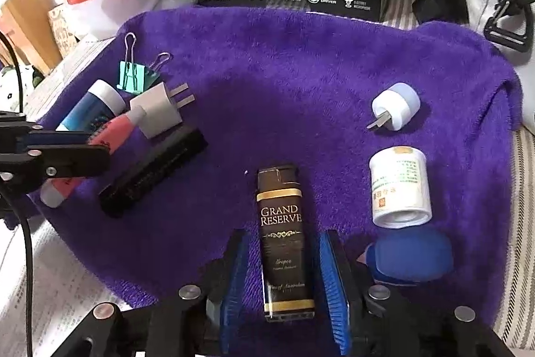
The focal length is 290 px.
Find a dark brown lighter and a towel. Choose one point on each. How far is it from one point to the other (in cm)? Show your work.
Dark brown lighter: at (287, 292), depth ≈ 11.8 cm
Towel: at (284, 86), depth ≈ 19.6 cm
Gap across the image ≈ 11.1 cm
Depth gap = 19.6 - 11.8 = 7.8 cm
Distance = √(gap across the image² + depth gap²) = √(11.1² + 7.8²) = 13.6 cm
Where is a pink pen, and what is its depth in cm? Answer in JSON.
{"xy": [116, 130], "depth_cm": 15.0}
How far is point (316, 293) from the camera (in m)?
0.12
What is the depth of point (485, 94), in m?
0.13
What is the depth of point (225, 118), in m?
0.19
